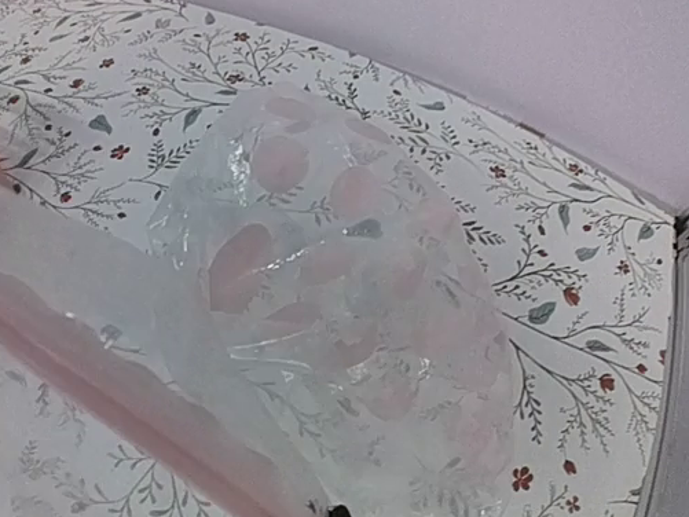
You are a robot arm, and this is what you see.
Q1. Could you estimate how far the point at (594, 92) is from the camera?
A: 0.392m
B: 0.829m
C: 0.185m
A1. A

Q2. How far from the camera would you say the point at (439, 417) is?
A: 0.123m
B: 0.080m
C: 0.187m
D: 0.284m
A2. D

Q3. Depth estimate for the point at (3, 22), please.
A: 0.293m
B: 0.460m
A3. B

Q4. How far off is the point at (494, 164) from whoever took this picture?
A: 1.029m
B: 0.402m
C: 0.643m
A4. B

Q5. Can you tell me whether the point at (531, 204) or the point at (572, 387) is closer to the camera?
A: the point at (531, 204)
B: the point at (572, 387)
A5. B

